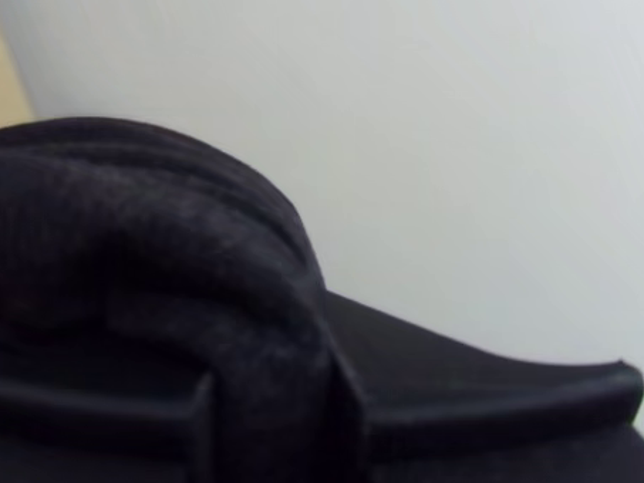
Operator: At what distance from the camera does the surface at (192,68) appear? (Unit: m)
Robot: 0.370 m.
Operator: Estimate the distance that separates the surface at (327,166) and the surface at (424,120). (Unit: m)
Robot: 0.090 m.
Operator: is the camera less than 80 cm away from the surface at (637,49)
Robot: Yes.
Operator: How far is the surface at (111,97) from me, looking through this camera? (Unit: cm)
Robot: 37.8 cm.
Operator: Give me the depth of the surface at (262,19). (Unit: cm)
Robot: 35.4 cm.
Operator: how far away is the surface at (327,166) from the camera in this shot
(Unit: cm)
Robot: 40.5 cm.
